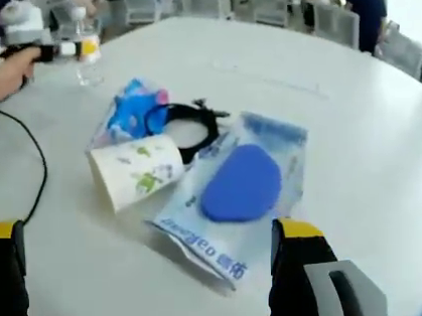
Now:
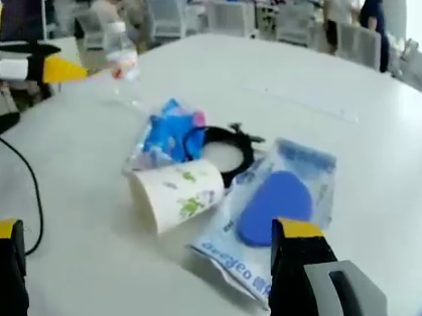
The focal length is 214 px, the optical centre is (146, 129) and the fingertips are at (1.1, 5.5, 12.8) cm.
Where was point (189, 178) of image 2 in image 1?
[143, 153]
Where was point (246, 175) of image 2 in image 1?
[210, 150]
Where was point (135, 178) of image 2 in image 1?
[90, 156]
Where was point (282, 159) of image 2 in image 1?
[248, 133]
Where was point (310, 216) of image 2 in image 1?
[279, 191]
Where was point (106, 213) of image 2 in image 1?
[72, 194]
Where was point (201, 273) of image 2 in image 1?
[162, 249]
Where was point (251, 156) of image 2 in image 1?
[215, 131]
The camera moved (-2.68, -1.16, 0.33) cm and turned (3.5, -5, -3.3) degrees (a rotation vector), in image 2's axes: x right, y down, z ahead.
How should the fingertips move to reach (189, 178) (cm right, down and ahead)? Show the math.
Same point in image 1: (143, 153)
Lens distortion: small
Without the rotation = (143, 153) rotated by (-3.5, 5, 3.3) degrees = (160, 167)
Parallax in x = 160 − 189 = -29 px
Pixels from centre = 160 − 146 = 14 px
Depth = (focal length × move right − pixels from centre × move ahead) / parallax = (214 × (-2.68) − 14 × 0.33) / (-29) = (-573.52 − 4.62) / (-29) = -578.14 / (-29) = 19.9 cm
Right of the camera ≈ 4.2 cm
Down from the camera ≈ 4.8 cm
From the fingertips = (right, down, depth) − fingertips = (4.2, 4.8, 19.9) − (1.1, 5.5, 12.8) = (3.1, -0.7, 7.1) cm
Between the fingers? no
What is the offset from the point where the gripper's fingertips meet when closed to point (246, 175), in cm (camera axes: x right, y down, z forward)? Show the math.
Same point in image 1: (210, 150)
Lens distortion: too large to triangulate
Estimated depth ≈ 23.9 cm
Right of the camera ≈ 12.3 cm
Down from the camera ≈ 5.7 cm
From the fingertips = (right, down, depth) − fingertips = (12.3, 5.7, 23.9) − (1.1, 5.5, 12.8) = (11.2, 0.2, 11.1) cm
Between the fingers? no
